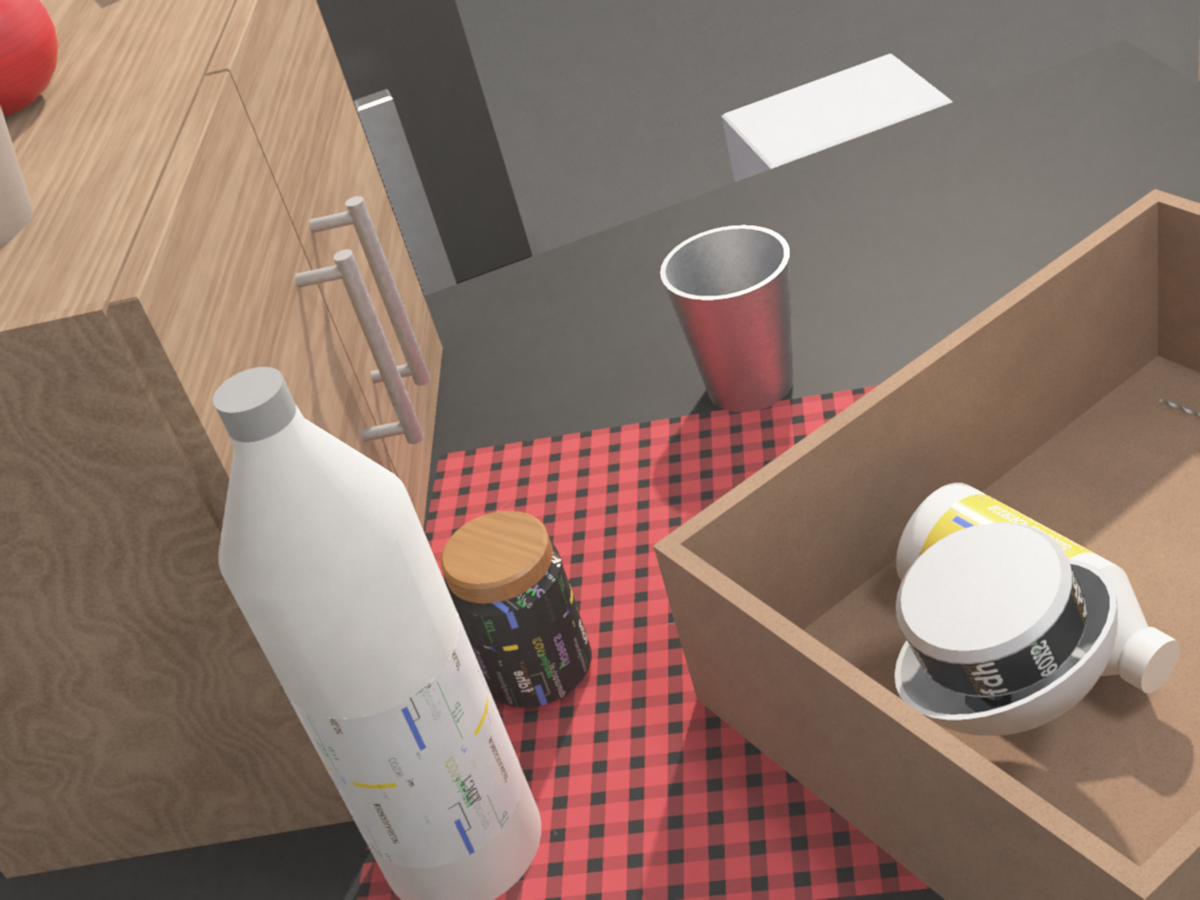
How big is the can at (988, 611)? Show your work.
Actual size: about 8.2 cm
Edges: (912, 650), (1072, 570)
Apparent size = sqrt((1072 - 912)^2 + (650 - 570)^2) = 179 px
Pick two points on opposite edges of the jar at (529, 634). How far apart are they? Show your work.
Actual size: about 11.4 cm
Edges: (480, 516), (556, 699)
Apparent size = sqrt((556 - 480)^2 + (699 - 516)^2) = 198 px
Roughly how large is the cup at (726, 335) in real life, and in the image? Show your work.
Actual size: about 12.5 cm
Edges: (724, 227), (729, 410)
Apparent size = sqrt((729 - 724)^2 + (410 - 227)^2) = 183 px
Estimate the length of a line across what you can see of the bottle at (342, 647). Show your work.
Actual size: about 8.4 cm
Edges: (279, 679), (448, 595)
Apparent size = sqrt((448 - 279)^2 + (679 - 595)^2) = 189 px
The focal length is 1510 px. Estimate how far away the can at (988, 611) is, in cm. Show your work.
Distance = focal length * actual size / apparent size = 1510 * 8.2 / 179 = 69.2 cm
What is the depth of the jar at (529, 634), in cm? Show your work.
Distance = focal length * actual size / apparent size = 1510 * 11.4 / 198 = 86.9 cm
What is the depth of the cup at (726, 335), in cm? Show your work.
Distance = focal length * actual size / apparent size = 1510 * 12.5 / 183 = 103.1 cm
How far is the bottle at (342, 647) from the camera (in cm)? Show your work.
Distance = focal length * actual size / apparent size = 1510 * 8.4 / 189 = 67.1 cm
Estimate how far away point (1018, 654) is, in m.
0.686
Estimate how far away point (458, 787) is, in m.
0.725
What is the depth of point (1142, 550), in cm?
85.3
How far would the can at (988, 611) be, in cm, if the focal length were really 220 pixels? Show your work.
Distance = focal length * actual size / apparent size = 220 * 8.2 / 179 = 10.1 cm
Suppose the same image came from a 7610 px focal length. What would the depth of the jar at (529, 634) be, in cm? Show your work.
Distance = focal length * actual size / apparent size = 7610 * 11.4 / 198 = 438.2 cm
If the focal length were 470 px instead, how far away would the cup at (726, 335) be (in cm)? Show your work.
Distance = focal length * actual size / apparent size = 470 * 12.5 / 183 = 32.1 cm
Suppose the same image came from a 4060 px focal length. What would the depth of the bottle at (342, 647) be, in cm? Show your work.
Distance = focal length * actual size / apparent size = 4060 * 8.4 / 189 = 180.4 cm
